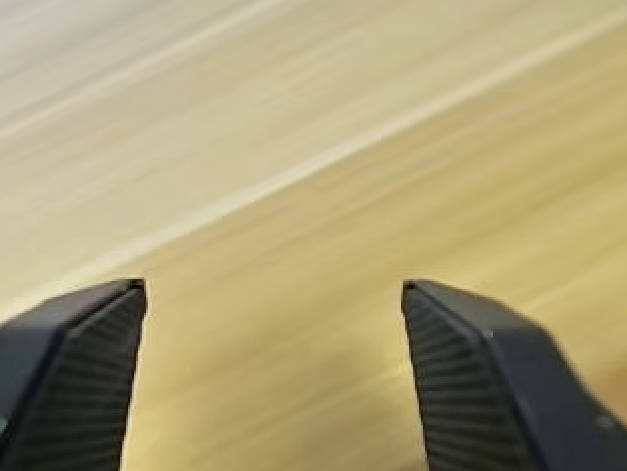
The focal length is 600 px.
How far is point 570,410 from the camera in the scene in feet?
0.212

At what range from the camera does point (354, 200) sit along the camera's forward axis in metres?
0.174

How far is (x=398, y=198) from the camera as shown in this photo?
0.169 m

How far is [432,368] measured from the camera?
3.44 inches

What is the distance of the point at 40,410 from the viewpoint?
62 millimetres

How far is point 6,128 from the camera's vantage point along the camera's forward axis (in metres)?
0.272

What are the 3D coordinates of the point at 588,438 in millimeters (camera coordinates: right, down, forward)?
(27, 20, 62)

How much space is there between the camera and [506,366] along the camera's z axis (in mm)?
69

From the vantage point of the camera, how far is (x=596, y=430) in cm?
6.3

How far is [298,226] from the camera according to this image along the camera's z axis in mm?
173
